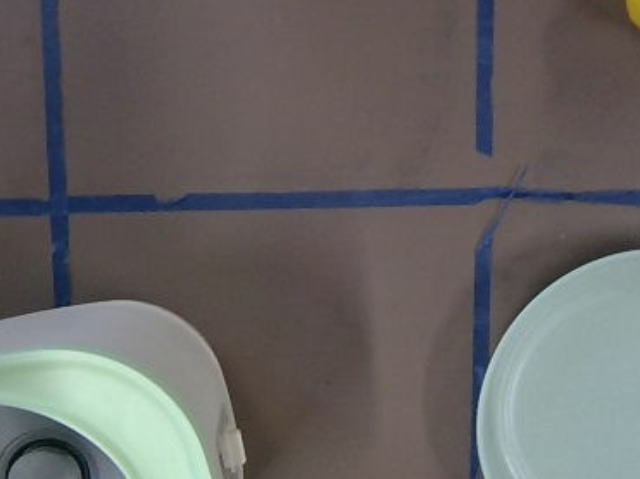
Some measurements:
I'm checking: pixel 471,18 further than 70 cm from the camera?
No.

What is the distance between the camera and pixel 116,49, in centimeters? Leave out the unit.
45.1

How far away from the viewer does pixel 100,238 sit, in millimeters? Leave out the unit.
463

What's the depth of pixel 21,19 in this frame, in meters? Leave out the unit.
0.447

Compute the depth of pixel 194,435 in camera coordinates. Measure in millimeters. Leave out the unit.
315

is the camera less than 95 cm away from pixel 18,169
Yes.

